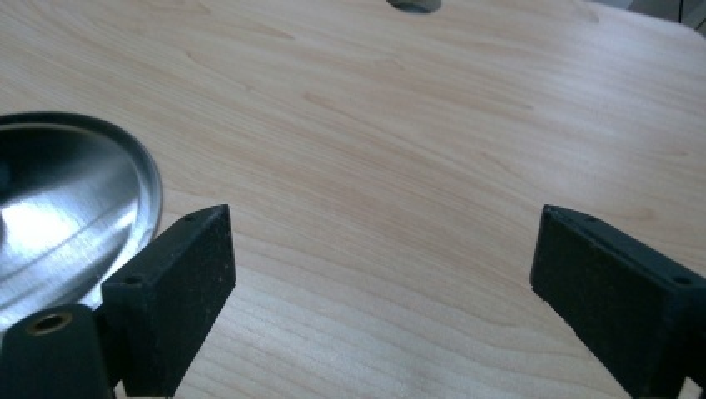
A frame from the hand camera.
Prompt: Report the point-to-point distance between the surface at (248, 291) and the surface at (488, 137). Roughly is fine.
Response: about 7 in

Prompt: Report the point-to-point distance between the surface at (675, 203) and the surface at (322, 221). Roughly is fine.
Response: about 8 in

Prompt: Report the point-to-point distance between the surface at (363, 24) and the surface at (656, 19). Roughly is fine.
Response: about 11 in

